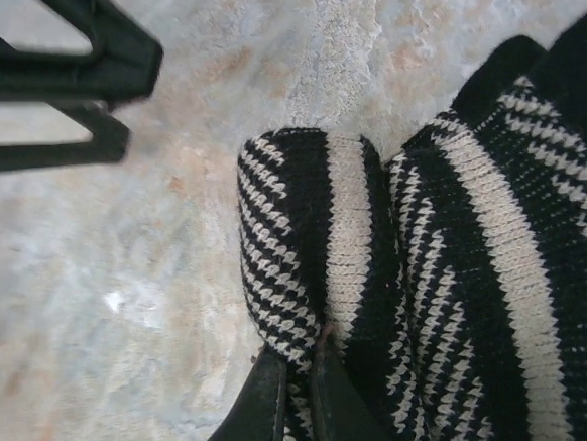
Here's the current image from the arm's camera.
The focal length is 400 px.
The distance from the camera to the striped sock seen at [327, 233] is 82 millimetres.
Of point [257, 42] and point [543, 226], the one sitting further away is point [257, 42].
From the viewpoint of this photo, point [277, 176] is 84 millimetres away.
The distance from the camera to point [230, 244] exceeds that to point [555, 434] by 74 millimetres.
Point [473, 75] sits 108 millimetres from the camera.
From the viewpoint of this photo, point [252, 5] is 186 millimetres away.
